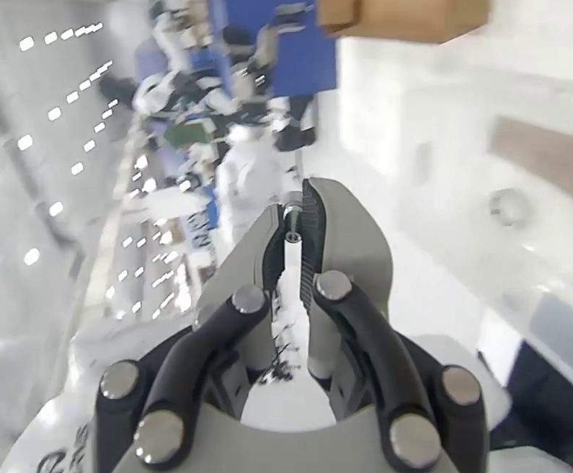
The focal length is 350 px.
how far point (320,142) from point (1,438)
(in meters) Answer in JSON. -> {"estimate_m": 4.291}
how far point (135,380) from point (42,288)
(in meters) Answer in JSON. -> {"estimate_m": 5.472}
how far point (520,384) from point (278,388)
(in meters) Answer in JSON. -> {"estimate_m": 0.664}
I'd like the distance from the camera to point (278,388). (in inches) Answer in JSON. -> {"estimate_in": 18.5}
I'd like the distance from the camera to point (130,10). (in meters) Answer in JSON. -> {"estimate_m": 5.871}
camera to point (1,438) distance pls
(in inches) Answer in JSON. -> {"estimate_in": 134.7}
